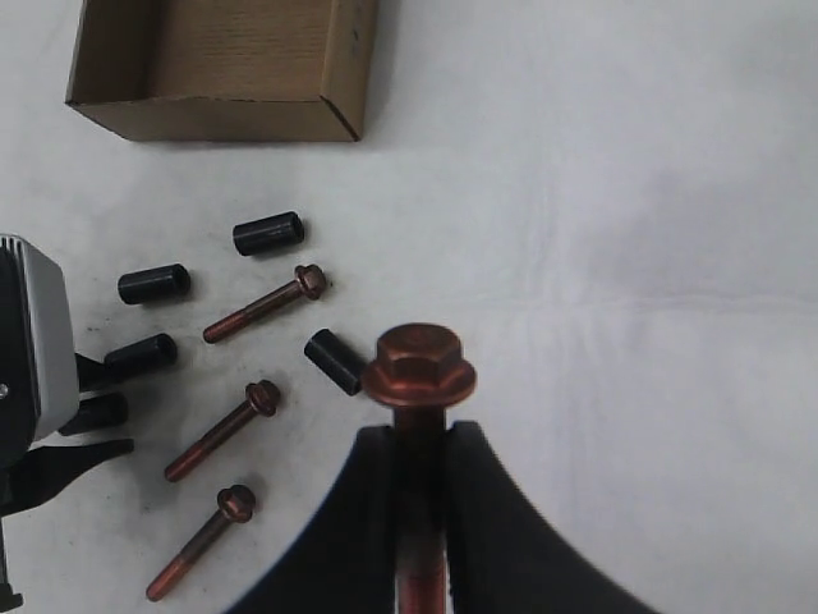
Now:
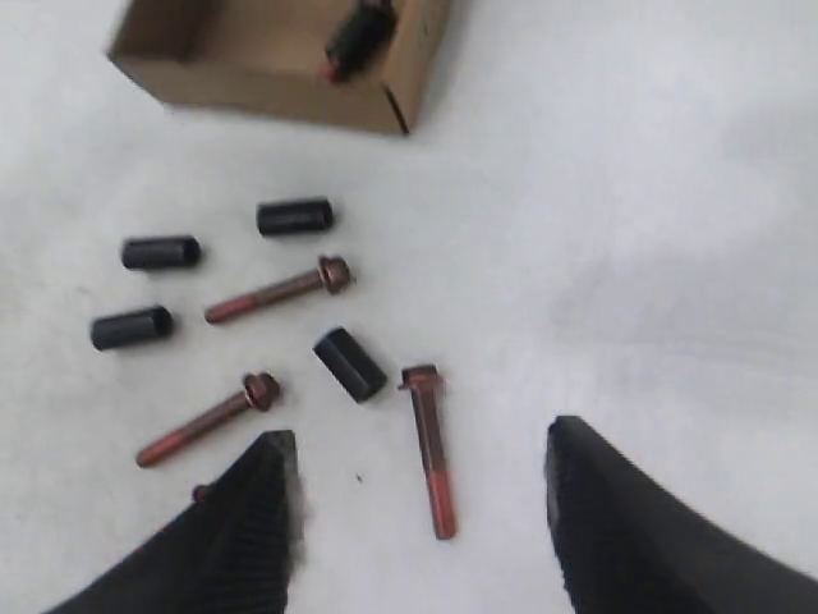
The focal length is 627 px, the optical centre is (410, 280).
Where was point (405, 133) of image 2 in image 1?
[356, 140]
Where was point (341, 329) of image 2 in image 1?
[326, 330]
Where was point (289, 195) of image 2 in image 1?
[260, 213]
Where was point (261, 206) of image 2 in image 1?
[237, 228]
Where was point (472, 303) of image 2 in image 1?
[439, 290]
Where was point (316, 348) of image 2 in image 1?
[306, 351]
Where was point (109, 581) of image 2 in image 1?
on the gripper
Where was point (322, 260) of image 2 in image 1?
[299, 270]
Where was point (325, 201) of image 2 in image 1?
[294, 215]
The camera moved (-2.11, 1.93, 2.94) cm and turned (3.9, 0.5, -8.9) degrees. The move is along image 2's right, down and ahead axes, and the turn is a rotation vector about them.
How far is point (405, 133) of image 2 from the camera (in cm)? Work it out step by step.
Match in image 1: (356, 140)
Lens distortion: small
Corrected for the turn = (356, 140) rotated by (-3.9, -0.5, 8.9) degrees = (370, 177)
Shift in y = 177 - 133 = 44 px
Pixels from centre = 177 - 280 = -103 px
Depth = (focal length * move down - pixels from centre * move ahead) / shift = (627 * 1.93 - (-103) * 2.94) / 44 = (1210.11 - (-302.82)) / 44 = 1512.93 / 44 = 34.4 cm
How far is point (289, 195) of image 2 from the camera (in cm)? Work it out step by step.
Match in image 1: (260, 213)
Lens distortion: small
Corrected for the turn = (260, 213) rotated by (-3.9, -0.5, 8.9) degrees = (264, 233)
Shift in y = 233 - 195 = 38 px
Pixels from centre = 233 - 280 = -47 px
Depth = (focal length * move down - pixels from centre * move ahead) / shift = (627 * 1.93 - (-47) * 2.94) / 38 = (1210.11 - (-138.18)) / 38 = 1348.29 / 38 = 35.5 cm
